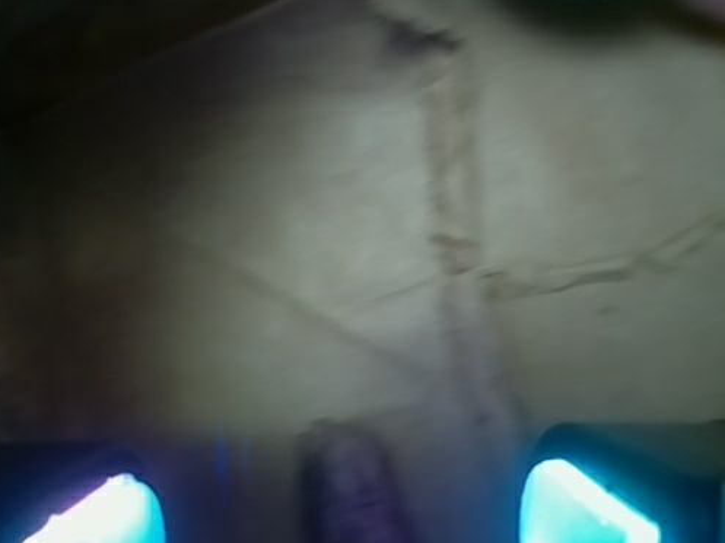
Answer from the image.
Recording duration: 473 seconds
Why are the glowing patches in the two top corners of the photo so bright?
The bright glowing patches are in the bottom corners, not the top ones.
Compute the depth of the point at x=362, y=533 in camera coordinates. Use cm.
8.6 cm
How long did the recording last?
473 seconds
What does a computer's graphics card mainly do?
It produces the images that are shown on the screen.
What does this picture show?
It is a dim, blurry close view of a pale surface with crack-like lines, with a dark elongated shape at the bottom and brightly glowing gripper tips in the lower corners.
distance point x=248, y=463 and point x=597, y=358
Use cm.
6.7 cm
What's the distance to point x=417, y=5 from the camera position, in cm?
9.1 cm
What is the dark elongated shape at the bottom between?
It is between the two glowing gripper tips.
